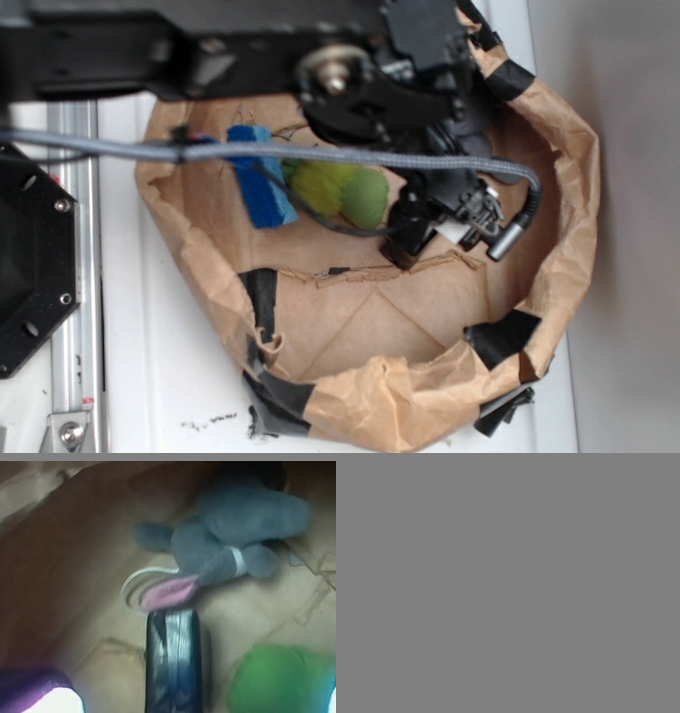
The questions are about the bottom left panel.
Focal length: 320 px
Operator: Give me the range from the camera to the grey plush mouse @ (x=228, y=535). Reply in plain English.
Robot: It's 5.3 inches away.
Operator: which one is more distant the spot at (x=38, y=527) or the spot at (x=178, y=511)
Reply in plain English.
Robot: The spot at (x=178, y=511), by depth.
Operator: how far the green plush toy @ (x=281, y=683) from the black box @ (x=175, y=668)
Reply in plain English.
Robot: It comes to 1.8 inches.
Operator: What margin of depth does the spot at (x=203, y=590) have over the green plush toy @ (x=281, y=683)? Reply in plain English.
Robot: Just about 1.7 inches.
Operator: Find the real distance, not the image one, between the spot at (x=203, y=590) and the grey plush mouse @ (x=228, y=535). Reply in plain English.
Robot: 1.8 inches
Operator: the camera and the black box @ (x=175, y=668) more than 11 inches apart? (Y/N)
Robot: N
Operator: How far away from the viewer does the spot at (x=242, y=592) sit? Reply in plain English.
Robot: 6.6 inches or so.
